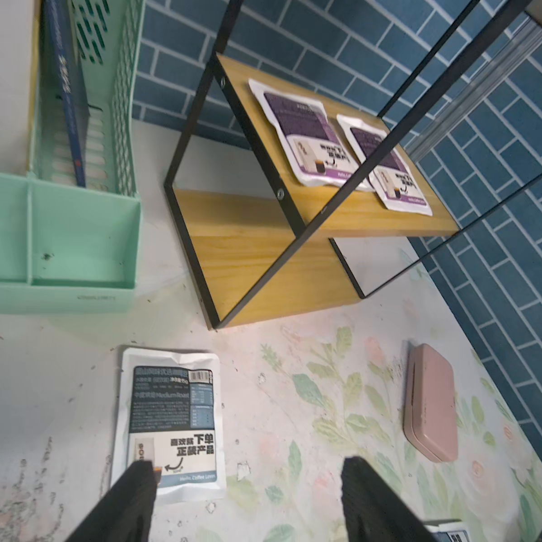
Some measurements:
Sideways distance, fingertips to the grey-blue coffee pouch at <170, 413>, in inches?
left by 2.7 inches

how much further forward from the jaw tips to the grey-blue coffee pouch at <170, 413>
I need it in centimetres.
13.4 centimetres

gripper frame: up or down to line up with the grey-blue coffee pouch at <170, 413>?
down

